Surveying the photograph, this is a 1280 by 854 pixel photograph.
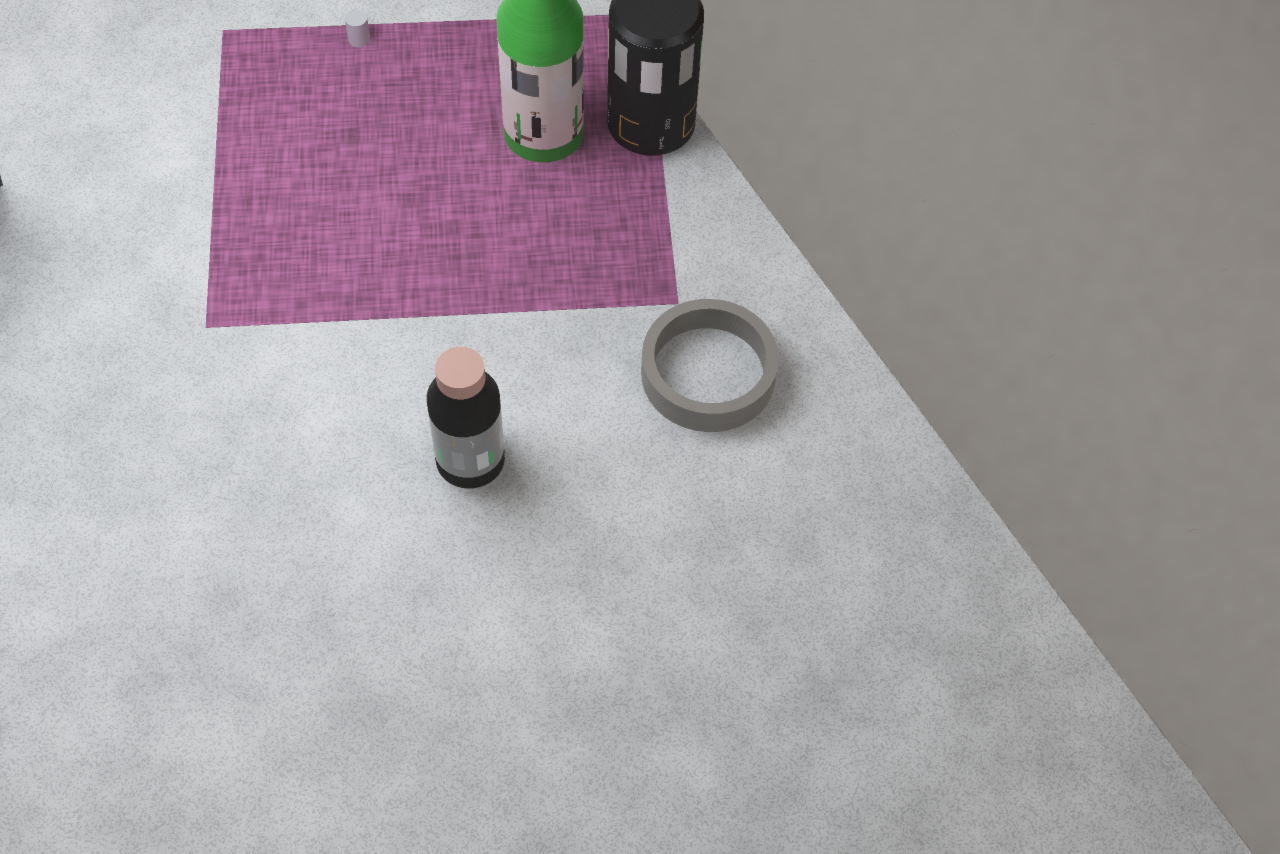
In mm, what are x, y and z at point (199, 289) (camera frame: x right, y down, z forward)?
(-309, -96, 1211)

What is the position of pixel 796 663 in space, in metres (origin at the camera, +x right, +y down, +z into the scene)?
(0.098, 0.148, 1.079)

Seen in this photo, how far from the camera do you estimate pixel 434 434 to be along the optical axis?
3.592ft

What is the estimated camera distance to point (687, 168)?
1278 mm

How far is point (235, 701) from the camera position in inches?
41.57

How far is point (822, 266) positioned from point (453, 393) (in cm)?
103.3

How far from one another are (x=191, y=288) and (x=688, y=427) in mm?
364

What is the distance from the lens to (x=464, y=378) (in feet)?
3.435

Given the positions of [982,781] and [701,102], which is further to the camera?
[701,102]

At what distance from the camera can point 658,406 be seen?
45.84 inches

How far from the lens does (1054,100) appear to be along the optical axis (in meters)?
2.155

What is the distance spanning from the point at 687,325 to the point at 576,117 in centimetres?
18.2

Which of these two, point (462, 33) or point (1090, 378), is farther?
point (1090, 378)

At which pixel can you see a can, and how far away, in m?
(653, 73), 1.201 m

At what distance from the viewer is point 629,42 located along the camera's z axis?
118.3 cm

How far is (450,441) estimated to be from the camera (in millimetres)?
1085

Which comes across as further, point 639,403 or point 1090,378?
point 1090,378

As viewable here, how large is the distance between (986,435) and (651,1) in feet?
2.809
